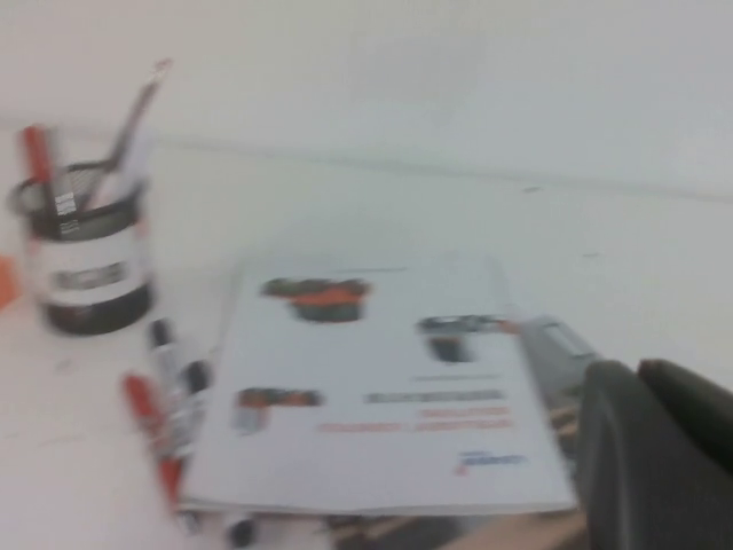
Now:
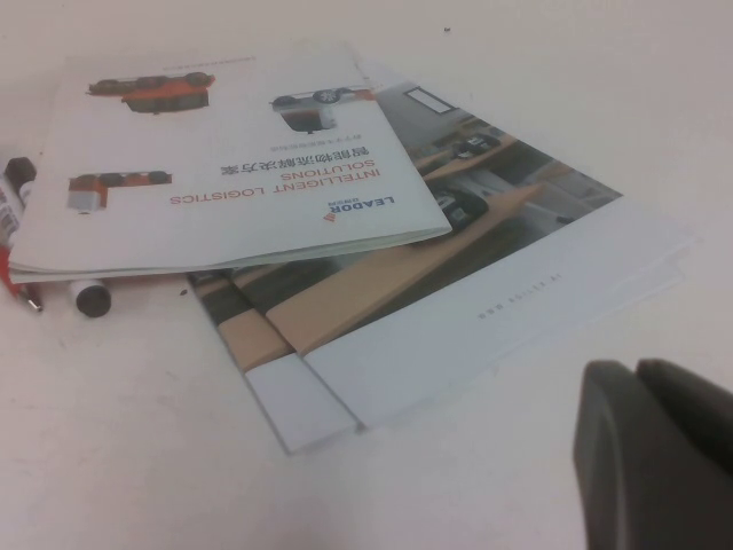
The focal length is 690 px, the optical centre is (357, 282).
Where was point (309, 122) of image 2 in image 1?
[451, 351]
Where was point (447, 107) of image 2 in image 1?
[580, 351]
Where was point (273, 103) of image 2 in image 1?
[420, 324]
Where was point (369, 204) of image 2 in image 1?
[499, 460]
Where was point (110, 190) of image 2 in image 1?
[270, 409]
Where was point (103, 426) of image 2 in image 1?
out of view
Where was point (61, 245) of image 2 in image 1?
[224, 467]
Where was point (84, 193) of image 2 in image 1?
[247, 410]
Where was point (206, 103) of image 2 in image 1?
[362, 316]
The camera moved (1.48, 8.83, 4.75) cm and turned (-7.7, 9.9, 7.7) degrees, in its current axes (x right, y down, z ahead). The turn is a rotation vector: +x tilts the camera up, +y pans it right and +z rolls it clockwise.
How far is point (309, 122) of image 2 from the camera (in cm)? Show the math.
Match in image 1: (451, 351)
Lens distortion: small
Corrected for the turn = (451, 351) rotated by (7.7, -9.9, -7.7) degrees = (333, 253)
Shift in y = 253 - 122 = 131 px
Pixels from centre = 253 - 282 = -29 px
Depth = (focal length * move down - pixels from centre * move ahead) / shift = (690 * 8.83 - (-29) * 4.75) / 131 = (6092.7 - (-137.75)) / 131 = 6230.45 / 131 = 47.6 cm
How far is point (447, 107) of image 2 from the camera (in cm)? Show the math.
Match in image 1: (580, 351)
Lens distortion: small
Corrected for the turn = (580, 351) rotated by (7.7, -9.9, -7.7) degrees = (455, 236)
Shift in y = 236 - 107 = 129 px
Pixels from centre = 236 - 282 = -46 px
Depth = (focal length * move down - pixels from centre * move ahead) / shift = (690 * 8.83 - (-46) * 4.75) / 129 = (6092.7 - (-218.5)) / 129 = 6311.2 / 129 = 48.9 cm
